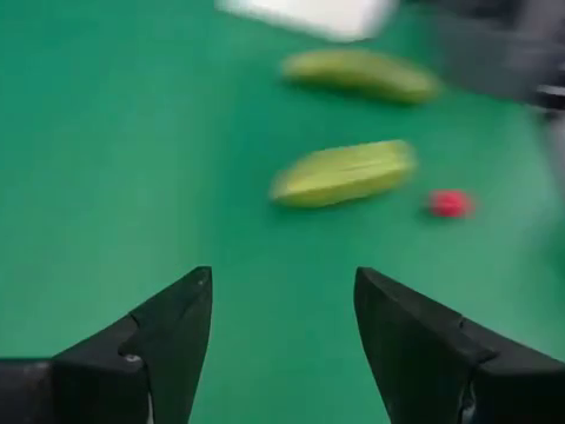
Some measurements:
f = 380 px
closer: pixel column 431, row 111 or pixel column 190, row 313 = pixel column 190, row 313
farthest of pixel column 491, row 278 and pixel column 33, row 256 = pixel column 491, row 278
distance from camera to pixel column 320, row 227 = 12.4 in
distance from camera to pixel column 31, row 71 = 12.5 in
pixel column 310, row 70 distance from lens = 15.4 in
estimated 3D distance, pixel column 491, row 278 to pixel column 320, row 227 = 6.1 in
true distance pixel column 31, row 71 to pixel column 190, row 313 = 13.6 in
